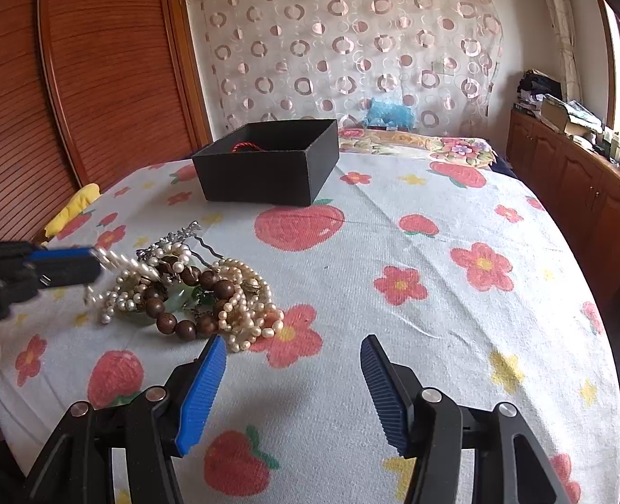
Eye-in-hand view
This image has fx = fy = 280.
Operator: I want to know how far pixel <295, 312> is from the camera. I need it in m.
Robot: 0.164 metres
Operator: I want to know how far pixel <146, 374> is from the camera. I need it in m.
Robot: 0.132 metres
Operator: I want to know how far pixel <231, 445> is from the camera. I need it in m.
Robot: 0.102 metres
